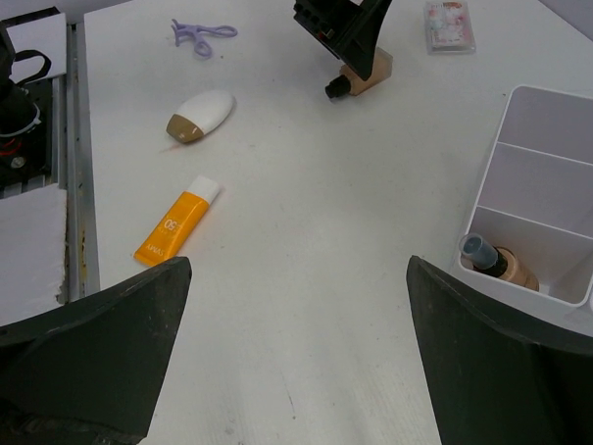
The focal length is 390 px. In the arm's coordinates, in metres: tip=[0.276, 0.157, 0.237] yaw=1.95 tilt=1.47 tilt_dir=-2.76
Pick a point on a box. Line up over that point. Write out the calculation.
Box: pixel (550, 202)
Spot straight below the gripper: (322, 383)
Gap right in the image ≈ 0.205 m
Gap up in the image ≈ 0.134 m
Image right, in the arm's axes = (cos(yaw), sin(yaw)) = (cos(1.95), sin(1.95)) = (-0.370, 0.929)
Image up, in the arm's axes = (-sin(yaw), cos(yaw)) = (-0.929, -0.370)
Move = gap right × image right + gap up × image up = 0.205 × (-0.370, 0.929) + 0.134 × (-0.929, -0.370) = (-0.200, 0.141) m
Goal = tip + move = (0.276, 0.157) + (-0.200, 0.141) = (0.076, 0.298) m
Length of the move = √((-0.200)² + 0.141²) = 0.245 m
Already lined up (within 0.02 m)? 0.245 ≥ 0.02, so no
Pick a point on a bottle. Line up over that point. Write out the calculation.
Bottle: pixel (497, 263)
Spot straight below the gripper: (322, 383)
Gap right in the image ≈ 0.142 m
Gap up in the image ≈ 0.073 m
Image right, in the arm's axes = (cos(yaw), sin(yaw)) = (cos(1.95), sin(1.95)) = (-0.370, 0.929)
Image up, in the arm's axes = (-sin(yaw), cos(yaw)) = (-0.929, -0.370)
Move = gap right × image right + gap up × image up = 0.142 × (-0.370, 0.929) + 0.073 × (-0.929, -0.370) = (-0.120, 0.105) m
Goal = tip + move = (0.276, 0.157) + (-0.120, 0.105) = (0.156, 0.262) m
Length of the move = √((-0.120)² + 0.105²) = 0.159 m
Already lined up (within 0.02 m)? 0.159 ≥ 0.02, so no
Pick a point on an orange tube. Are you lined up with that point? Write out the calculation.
Orange tube: pixel (179, 222)
Spot straight below the gripper: (322, 383)
Gap right in the image ≈ -0.151 m
Gap up in the image ≈ 0.161 m
Image right, in the arm's axes = (cos(yaw), sin(yaw)) = (cos(1.95), sin(1.95)) = (-0.370, 0.929)
Image up, in the arm's axes = (-sin(yaw), cos(yaw)) = (-0.929, -0.370)
Move = gap right × image right + gap up × image up = -0.151 × (-0.370, 0.929) + 0.161 × (-0.929, -0.370) = (-0.094, -0.200) m
Goal = tip + move = (0.276, 0.157) + (-0.094, -0.200) = (0.182, -0.043) m
Length of the move = √((-0.094)² + (-0.200)²) = 0.221 m
Lined up (within 0.02 m)? 0.221 ≥ 0.02, so no
